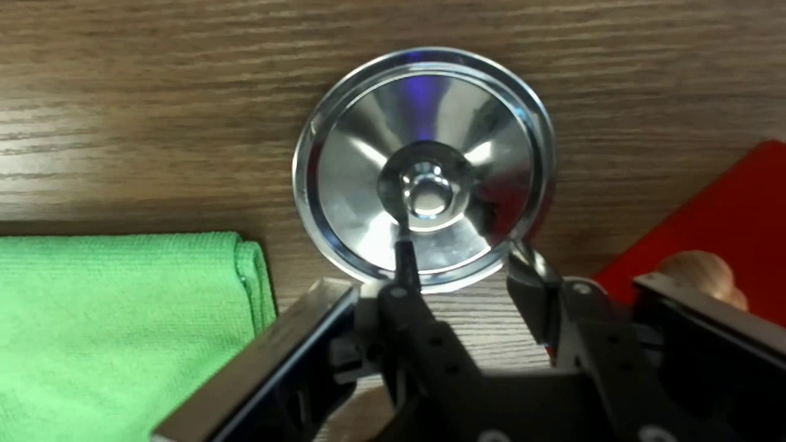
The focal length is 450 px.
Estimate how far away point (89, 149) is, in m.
0.165
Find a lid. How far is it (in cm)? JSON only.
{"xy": [432, 120], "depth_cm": 15.9}
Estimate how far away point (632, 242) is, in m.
0.186
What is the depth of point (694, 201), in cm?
17.3
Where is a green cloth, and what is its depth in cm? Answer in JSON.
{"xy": [132, 310], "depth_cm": 18.3}
